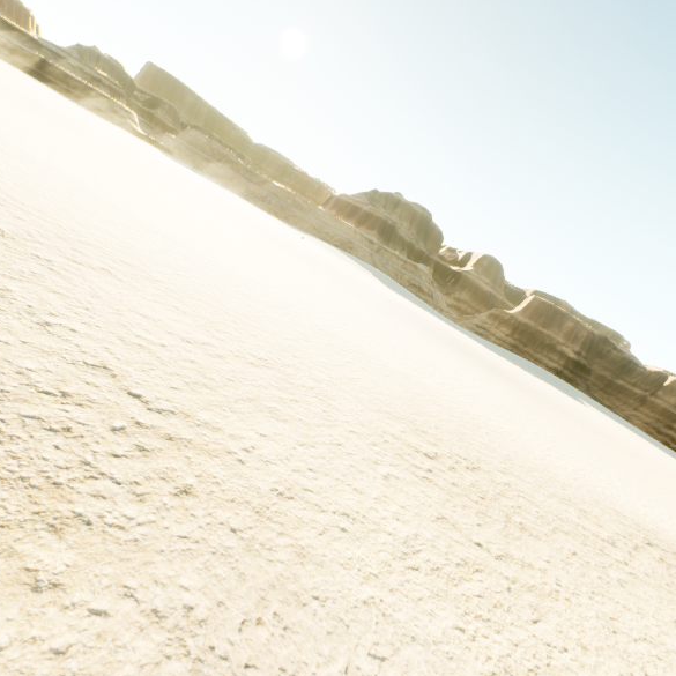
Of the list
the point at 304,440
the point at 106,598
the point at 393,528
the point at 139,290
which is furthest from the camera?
the point at 139,290

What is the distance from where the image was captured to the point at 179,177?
119ft

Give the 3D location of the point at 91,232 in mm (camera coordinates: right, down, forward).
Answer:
(-4298, -1838, 6368)

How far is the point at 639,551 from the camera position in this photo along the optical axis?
21.9ft

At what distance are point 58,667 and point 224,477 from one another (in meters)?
1.42

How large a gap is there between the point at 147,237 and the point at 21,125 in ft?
33.1

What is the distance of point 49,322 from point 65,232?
317 cm

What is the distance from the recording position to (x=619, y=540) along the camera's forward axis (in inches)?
262

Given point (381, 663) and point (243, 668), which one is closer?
point (243, 668)

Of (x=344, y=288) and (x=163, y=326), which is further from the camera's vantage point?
(x=344, y=288)

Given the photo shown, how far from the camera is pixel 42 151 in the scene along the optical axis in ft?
34.6

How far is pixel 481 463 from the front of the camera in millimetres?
6367

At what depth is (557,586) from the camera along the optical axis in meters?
4.05

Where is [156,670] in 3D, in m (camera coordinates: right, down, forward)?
(-0.78, 1.42, 1.60)

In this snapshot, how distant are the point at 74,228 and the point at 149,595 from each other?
6320mm

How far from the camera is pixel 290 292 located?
1136 centimetres

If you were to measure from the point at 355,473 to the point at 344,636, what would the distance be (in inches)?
68.3

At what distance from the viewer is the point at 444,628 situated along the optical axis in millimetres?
2675

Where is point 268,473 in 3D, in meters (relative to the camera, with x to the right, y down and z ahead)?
(-0.59, 1.14, 3.15)

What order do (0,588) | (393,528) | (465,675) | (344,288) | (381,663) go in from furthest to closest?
1. (344,288)
2. (393,528)
3. (465,675)
4. (381,663)
5. (0,588)

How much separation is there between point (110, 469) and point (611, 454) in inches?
861

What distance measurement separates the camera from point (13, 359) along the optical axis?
274cm

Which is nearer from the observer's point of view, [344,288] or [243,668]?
[243,668]
